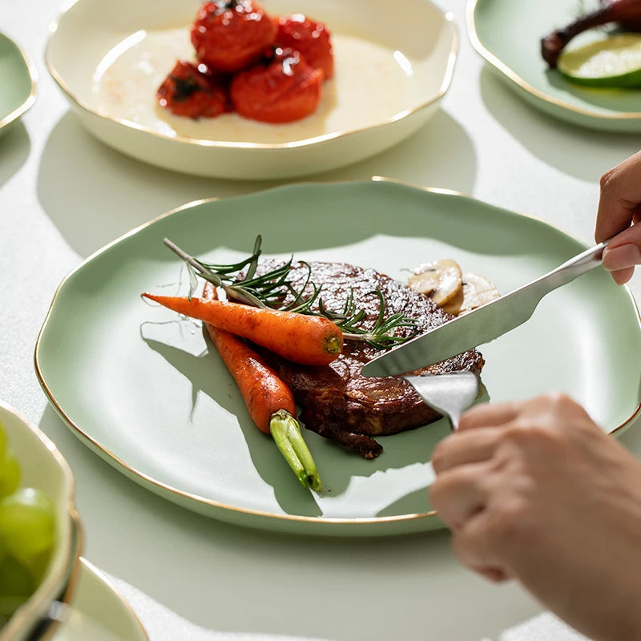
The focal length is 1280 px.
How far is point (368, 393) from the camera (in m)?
0.560
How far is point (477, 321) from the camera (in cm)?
56.2
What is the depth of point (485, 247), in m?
0.668
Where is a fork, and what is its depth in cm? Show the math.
Location: (447, 393)
Edge pixels: (402, 376), (473, 399)
Size in the image = √((473 − 402)² + (399 − 376)²) = 75 px
Actual size ≈ 2.8 cm
Distance = focal length × actual size ÷ size in the image = 1280 × 2.8 ÷ 75 = 47.8 cm
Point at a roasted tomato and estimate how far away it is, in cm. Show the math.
Location: (277, 89)
Edge pixels: (231, 100), (321, 78)
Size in the image = √((321 − 231)² + (100 − 78)²) = 93 px
Actual size ≈ 5.4 cm
Distance = focal length × actual size ÷ size in the image = 1280 × 5.4 ÷ 93 = 74.3 cm
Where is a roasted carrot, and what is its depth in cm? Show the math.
Location: (264, 400)
Edge pixels: (205, 286), (319, 488)
Size in the image = √((319 − 205)² + (488 − 286)²) = 232 px
Actual size ≈ 10.1 cm
Distance = focal length × actual size ÷ size in the image = 1280 × 10.1 ÷ 232 = 55.7 cm
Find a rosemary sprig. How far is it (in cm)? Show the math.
Location: (300, 295)
Edge pixels: (163, 242), (409, 336)
Size in the image = √((409 − 163)² + (336 − 242)²) = 263 px
Actual size ≈ 12.4 cm
Distance = focal length × actual size ÷ size in the image = 1280 × 12.4 ÷ 263 = 60.3 cm
